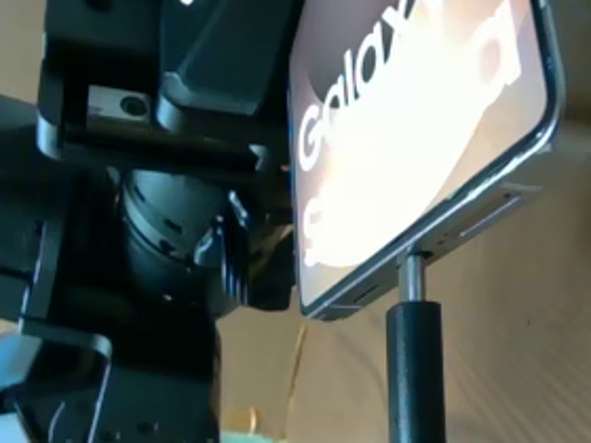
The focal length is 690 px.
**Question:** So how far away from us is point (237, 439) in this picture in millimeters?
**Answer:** ~964mm

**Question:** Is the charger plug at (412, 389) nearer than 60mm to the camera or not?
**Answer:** No

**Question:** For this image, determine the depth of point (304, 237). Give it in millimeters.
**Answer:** ~131mm

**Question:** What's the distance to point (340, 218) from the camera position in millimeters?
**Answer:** ~113mm

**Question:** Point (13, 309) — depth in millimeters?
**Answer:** ~239mm

